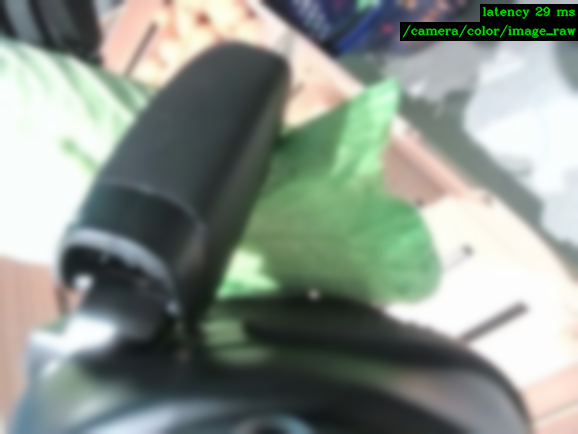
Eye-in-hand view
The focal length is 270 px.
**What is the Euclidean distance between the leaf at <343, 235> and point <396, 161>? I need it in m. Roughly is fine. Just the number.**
0.25

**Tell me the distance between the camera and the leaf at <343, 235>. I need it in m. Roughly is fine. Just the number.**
0.10

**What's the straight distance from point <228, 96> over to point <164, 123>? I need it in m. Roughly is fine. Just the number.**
0.02

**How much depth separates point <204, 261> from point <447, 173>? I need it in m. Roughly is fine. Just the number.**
0.17

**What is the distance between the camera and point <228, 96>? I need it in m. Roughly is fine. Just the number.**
0.07

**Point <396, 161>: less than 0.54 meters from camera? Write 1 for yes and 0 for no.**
1

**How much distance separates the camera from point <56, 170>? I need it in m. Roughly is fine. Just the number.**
0.09

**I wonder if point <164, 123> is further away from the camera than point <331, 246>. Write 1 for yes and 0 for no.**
0

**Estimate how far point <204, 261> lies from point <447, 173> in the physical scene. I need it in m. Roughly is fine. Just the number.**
0.24

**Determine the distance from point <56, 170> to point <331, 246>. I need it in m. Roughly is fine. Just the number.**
0.09

